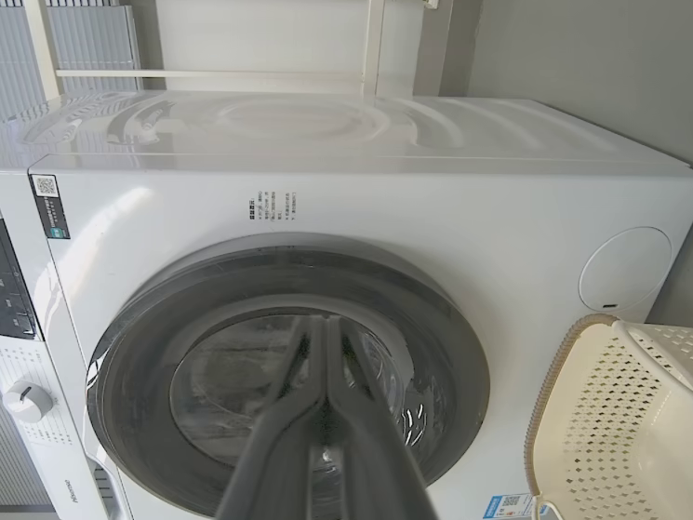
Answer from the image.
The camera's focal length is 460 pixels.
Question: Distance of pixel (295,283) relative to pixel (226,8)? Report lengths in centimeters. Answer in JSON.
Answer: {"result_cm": 81.4}

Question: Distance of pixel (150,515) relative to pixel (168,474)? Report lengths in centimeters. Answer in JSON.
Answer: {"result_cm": 11.9}

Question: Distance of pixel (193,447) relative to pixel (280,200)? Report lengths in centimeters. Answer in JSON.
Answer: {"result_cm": 35.5}

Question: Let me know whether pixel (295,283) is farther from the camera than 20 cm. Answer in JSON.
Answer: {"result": true}

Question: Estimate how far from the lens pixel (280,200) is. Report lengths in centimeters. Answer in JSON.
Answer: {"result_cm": 40.9}

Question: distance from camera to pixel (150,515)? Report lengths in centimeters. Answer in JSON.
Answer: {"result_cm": 60.9}

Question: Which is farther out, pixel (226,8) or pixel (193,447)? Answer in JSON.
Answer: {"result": "pixel (226,8)"}

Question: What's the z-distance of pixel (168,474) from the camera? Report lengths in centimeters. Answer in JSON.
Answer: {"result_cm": 54.7}

